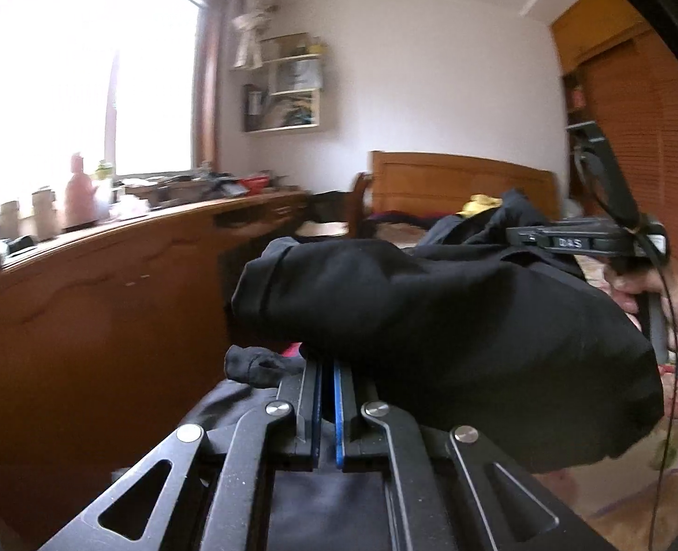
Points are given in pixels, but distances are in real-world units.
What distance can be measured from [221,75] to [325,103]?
752 mm

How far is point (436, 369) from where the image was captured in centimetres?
11.0

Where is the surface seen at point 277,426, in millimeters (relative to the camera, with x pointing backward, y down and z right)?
(-73, 43, -17)

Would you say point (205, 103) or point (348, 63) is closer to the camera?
point (205, 103)

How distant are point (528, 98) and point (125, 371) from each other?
2.608m

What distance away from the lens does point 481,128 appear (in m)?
1.644

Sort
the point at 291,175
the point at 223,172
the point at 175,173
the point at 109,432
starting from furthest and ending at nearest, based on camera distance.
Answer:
the point at 291,175 → the point at 223,172 → the point at 175,173 → the point at 109,432

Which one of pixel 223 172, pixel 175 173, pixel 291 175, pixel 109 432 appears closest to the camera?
pixel 109 432

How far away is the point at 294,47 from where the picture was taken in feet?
5.161

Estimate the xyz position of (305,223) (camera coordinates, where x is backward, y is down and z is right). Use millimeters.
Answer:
(-1693, -308, -199)

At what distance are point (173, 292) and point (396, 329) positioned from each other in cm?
75.3

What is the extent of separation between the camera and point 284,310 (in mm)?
110

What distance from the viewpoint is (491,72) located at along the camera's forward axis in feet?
4.839

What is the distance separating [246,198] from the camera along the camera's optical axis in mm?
1187

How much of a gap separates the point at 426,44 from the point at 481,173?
1.042 metres

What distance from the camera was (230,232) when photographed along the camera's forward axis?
0.992 meters

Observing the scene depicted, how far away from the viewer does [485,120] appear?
1.617 meters

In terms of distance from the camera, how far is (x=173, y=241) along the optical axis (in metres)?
0.679

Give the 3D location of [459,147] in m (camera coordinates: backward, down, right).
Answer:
(-1.723, -0.876, 0.829)

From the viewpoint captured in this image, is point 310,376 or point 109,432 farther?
point 109,432

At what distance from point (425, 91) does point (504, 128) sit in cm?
61.4

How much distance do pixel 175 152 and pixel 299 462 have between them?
1.597 metres

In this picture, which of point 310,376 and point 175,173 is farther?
point 175,173
